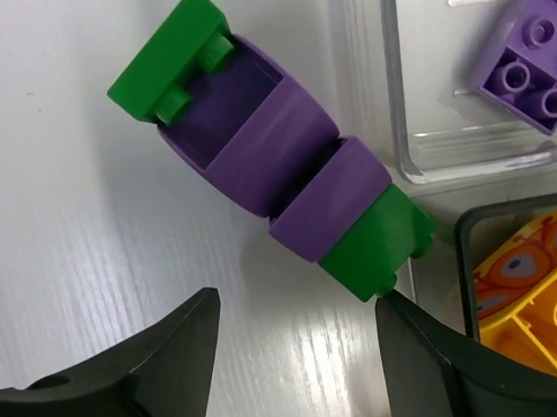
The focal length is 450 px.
[request] If the purple brick seen at 553,33 is the target, which direction of camera turn would worsen the aim, left or right? Answer in JSON.
[reply] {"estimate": "left"}
[request] Suppose the green brick seen at 392,232 stays put and the purple brick seen at 553,33 is blown toward it. Would the purple brick seen at 553,33 drift to the right in the photo? Answer in JSON.
[reply] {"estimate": "no"}
[request] Which side, right or left, should the arm veer to avoid clipping the green brick seen at 392,232? Answer in JSON.
[reply] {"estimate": "left"}
[request] After applying np.flipud to the image, which would appear higher, the green brick seen at 392,232 or the purple brick seen at 553,33? Answer in JSON.
[reply] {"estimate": "the green brick"}
